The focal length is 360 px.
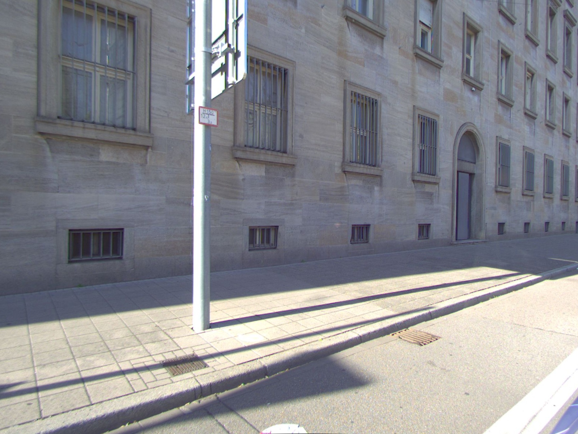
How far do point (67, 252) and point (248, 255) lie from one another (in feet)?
11.1

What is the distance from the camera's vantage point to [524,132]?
17669 mm

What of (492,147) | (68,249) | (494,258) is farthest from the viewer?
(492,147)

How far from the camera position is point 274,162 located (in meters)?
8.28

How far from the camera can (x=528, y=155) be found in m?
17.9

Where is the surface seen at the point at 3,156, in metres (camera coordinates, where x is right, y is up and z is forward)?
(-4.15, 0.84, 5.43)

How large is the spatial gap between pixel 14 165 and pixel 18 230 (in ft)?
3.03

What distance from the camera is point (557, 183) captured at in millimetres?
21180

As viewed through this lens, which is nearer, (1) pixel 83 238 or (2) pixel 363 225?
(1) pixel 83 238

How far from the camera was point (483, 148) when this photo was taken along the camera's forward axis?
14.9 metres

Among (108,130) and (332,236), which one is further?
(332,236)

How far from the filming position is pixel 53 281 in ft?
19.0

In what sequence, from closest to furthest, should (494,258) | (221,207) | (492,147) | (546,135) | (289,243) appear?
(221,207)
(289,243)
(494,258)
(492,147)
(546,135)

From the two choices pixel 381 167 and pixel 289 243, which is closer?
pixel 289 243

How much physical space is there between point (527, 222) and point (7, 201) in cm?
2116

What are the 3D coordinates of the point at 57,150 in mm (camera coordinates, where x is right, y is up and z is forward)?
(-3631, 1009, 5819)

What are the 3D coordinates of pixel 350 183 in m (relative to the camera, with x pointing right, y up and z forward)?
(1.74, 0.90, 9.92)

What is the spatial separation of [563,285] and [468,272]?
186 cm

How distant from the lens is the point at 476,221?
15.2m

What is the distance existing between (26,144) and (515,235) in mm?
19059

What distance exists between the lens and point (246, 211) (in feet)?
26.0

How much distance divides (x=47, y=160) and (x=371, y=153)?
7.82m

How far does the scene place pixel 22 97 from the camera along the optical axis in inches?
219
